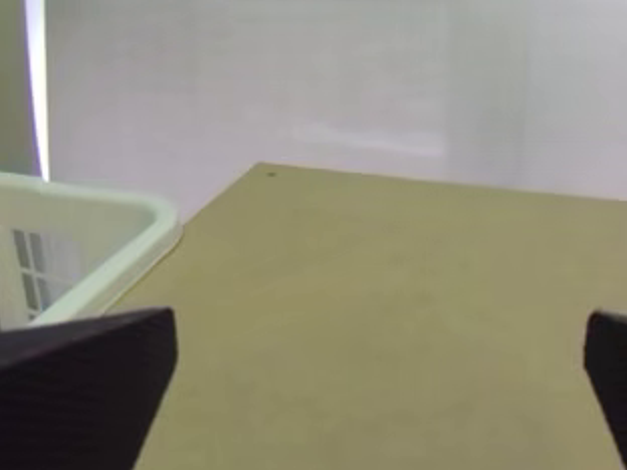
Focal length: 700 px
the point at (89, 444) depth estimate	3 in
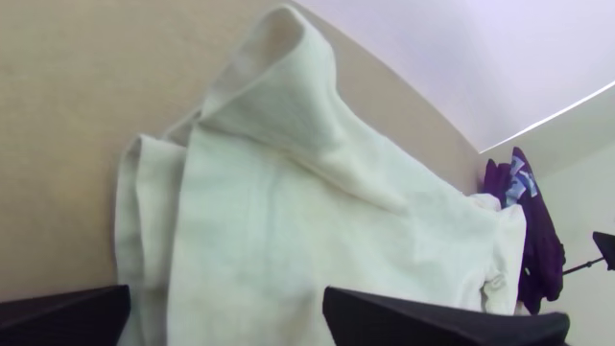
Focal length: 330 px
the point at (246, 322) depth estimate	4 in
